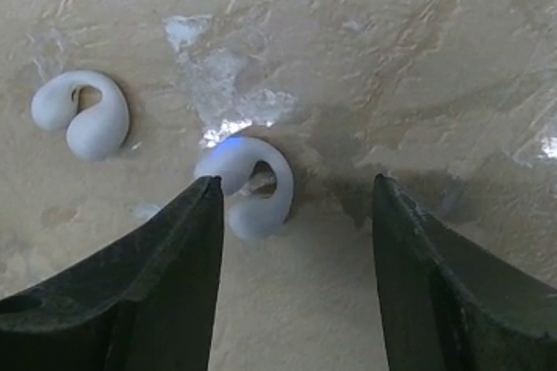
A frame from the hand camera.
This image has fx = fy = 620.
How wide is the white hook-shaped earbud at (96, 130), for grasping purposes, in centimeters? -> ~2.7 cm
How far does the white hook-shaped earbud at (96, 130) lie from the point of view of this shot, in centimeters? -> ~16.5 cm
